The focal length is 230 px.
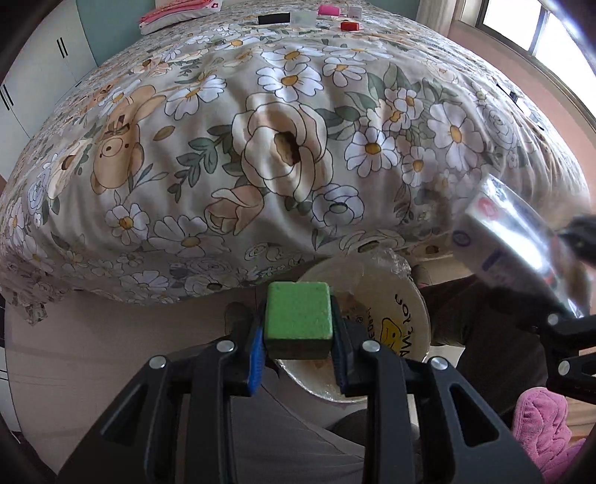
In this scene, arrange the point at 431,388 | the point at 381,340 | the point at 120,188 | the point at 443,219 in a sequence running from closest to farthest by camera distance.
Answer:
1. the point at 431,388
2. the point at 120,188
3. the point at 443,219
4. the point at 381,340

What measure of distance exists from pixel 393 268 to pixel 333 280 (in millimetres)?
93

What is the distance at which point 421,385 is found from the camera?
0.060m

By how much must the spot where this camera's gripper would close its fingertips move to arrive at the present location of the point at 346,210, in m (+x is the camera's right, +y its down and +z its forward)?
(0.041, -0.068, 0.069)

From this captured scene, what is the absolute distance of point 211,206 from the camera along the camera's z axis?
175 millimetres

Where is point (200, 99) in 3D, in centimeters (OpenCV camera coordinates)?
(-8.8, -13.1, 15.5)

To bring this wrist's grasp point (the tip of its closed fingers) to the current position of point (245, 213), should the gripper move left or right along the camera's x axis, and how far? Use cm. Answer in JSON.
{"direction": "left", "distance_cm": 4.5}

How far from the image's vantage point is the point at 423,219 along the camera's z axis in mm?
214

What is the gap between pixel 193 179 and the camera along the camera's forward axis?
16.3cm

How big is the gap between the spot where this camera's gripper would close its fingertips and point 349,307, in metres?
0.481

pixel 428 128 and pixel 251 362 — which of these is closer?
pixel 251 362

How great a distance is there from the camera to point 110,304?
2.068 feet

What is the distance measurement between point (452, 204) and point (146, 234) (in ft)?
1.011

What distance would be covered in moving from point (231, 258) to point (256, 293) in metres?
0.432

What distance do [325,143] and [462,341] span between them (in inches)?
16.23

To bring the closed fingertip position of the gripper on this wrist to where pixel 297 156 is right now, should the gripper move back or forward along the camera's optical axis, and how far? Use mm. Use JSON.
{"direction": "forward", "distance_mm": 45}

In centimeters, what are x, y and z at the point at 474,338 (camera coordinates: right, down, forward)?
(28.9, 15.1, 27.6)

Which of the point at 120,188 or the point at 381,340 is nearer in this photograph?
the point at 120,188

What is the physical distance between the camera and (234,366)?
7.0 cm

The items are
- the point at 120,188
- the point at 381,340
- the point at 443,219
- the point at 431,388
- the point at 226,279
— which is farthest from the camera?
the point at 381,340

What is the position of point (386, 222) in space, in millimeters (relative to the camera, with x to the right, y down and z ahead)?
(86, -25, 217)

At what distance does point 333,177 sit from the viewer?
0.597ft

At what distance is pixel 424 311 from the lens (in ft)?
1.068

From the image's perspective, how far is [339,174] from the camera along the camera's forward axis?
0.183 meters

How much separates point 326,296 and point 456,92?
10.55 inches

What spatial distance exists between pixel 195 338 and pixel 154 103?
629 millimetres

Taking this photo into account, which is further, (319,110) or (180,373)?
(319,110)
